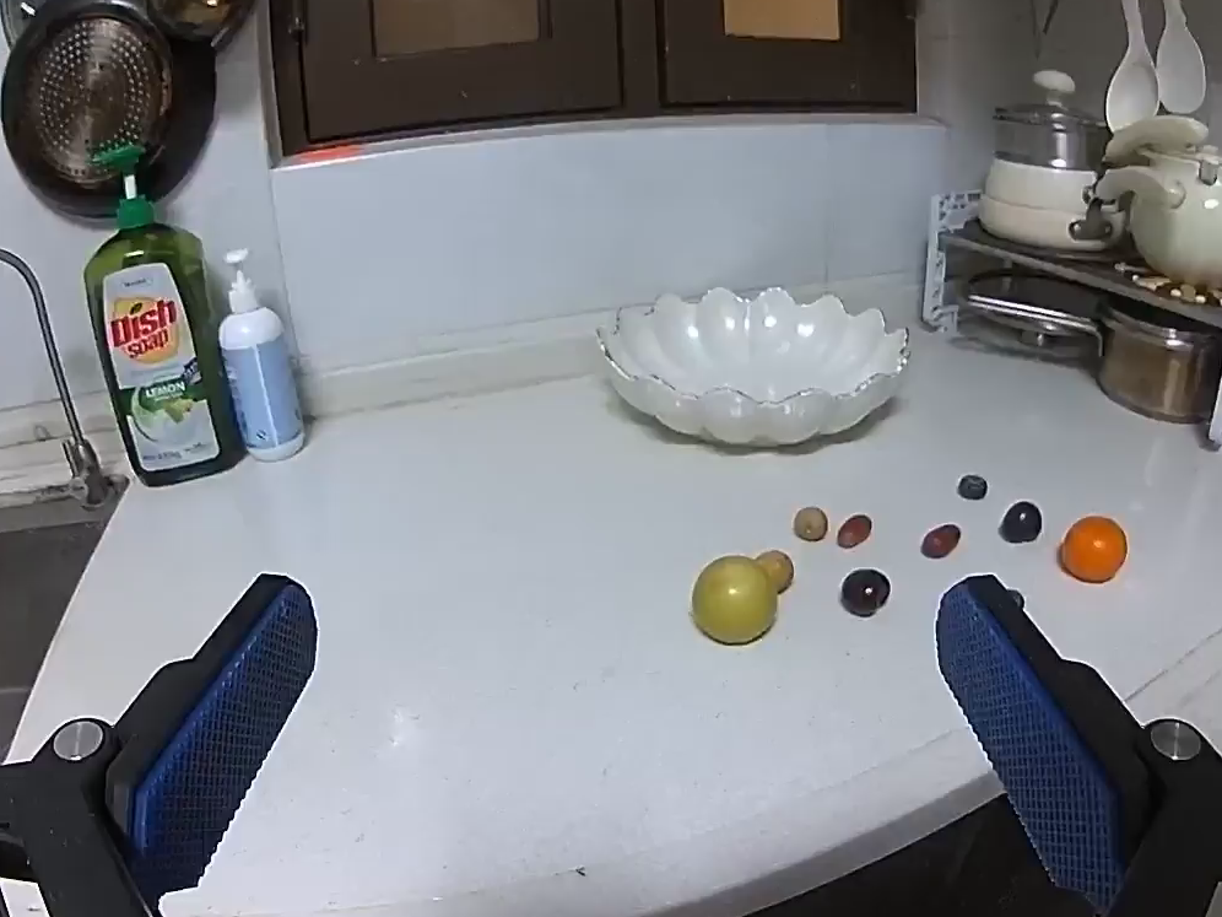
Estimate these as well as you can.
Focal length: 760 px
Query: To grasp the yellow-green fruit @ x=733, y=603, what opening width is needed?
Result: 46 millimeters.
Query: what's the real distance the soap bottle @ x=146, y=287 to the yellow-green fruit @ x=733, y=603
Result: 512 millimeters.
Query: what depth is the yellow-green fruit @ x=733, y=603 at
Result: 394 millimeters.
